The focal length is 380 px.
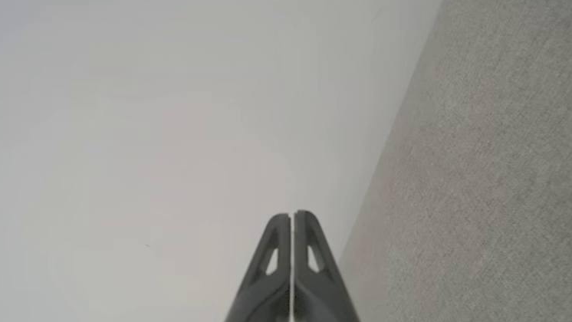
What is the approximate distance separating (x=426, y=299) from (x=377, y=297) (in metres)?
0.091

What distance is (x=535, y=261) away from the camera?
0.183m

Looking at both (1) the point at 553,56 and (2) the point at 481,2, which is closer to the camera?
(1) the point at 553,56

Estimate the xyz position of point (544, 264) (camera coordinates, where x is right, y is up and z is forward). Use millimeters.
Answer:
(122, -49, 177)

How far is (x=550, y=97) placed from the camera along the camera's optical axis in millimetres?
190

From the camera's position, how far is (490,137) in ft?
0.763

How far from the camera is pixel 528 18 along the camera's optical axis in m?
0.218

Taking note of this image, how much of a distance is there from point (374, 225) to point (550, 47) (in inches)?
9.85

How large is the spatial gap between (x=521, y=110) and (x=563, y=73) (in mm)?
31

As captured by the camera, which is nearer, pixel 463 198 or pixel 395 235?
pixel 463 198

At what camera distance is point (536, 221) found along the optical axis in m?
0.186

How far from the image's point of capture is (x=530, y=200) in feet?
0.628

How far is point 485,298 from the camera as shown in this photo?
0.211 meters

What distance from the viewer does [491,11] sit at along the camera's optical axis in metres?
0.261

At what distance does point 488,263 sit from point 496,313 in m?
0.027

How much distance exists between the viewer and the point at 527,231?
0.191 m

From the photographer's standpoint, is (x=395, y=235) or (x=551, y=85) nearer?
(x=551, y=85)

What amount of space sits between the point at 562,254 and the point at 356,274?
11.05 inches

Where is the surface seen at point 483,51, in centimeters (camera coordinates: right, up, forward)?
(13.7, 7.6, 26.0)

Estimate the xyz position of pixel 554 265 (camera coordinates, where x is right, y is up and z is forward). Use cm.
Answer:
(12.4, -4.8, 17.2)

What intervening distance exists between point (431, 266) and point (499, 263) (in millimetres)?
69
